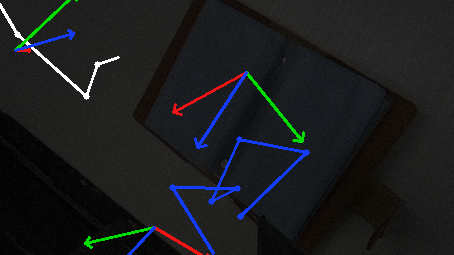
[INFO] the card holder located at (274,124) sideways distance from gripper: right: 4.5 cm
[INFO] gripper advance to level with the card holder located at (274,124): 9.9 cm
